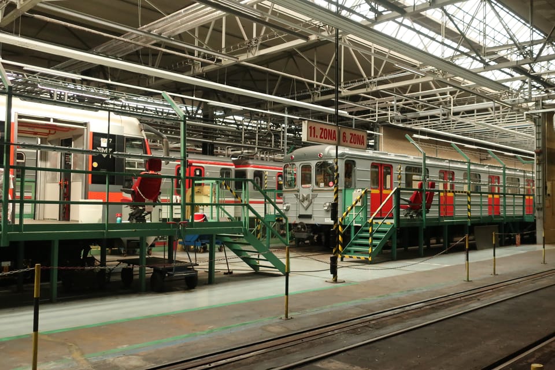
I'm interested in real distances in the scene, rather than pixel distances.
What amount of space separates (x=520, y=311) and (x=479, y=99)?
60.8ft

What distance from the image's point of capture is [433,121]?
89.0 ft

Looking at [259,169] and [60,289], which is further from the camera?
[259,169]

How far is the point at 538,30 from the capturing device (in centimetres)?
1551

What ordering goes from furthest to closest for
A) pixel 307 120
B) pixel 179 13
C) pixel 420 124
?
pixel 420 124
pixel 179 13
pixel 307 120

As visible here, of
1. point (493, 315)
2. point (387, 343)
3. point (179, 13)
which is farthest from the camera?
point (179, 13)

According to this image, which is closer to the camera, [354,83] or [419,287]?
[419,287]

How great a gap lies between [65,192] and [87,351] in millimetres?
5983

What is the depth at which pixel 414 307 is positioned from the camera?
8.55 metres

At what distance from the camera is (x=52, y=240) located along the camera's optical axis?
8.59 m

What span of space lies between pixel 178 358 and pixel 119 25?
9.19 meters

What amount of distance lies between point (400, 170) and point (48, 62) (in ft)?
46.4

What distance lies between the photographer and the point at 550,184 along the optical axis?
859 inches

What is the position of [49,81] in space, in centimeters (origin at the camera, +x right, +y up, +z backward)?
(-537, 244, -1155)

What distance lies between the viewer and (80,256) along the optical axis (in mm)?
9945

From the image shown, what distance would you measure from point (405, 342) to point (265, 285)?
15.7 feet

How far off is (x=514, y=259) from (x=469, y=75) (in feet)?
21.0

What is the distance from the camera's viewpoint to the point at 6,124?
7.20 m

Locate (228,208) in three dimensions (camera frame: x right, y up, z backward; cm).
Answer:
(-199, -96, -2003)

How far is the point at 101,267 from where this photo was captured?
922 centimetres

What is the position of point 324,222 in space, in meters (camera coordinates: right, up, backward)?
(1.59, -1.29, -16.78)

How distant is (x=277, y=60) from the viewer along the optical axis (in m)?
20.4

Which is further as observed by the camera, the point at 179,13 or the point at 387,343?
the point at 179,13
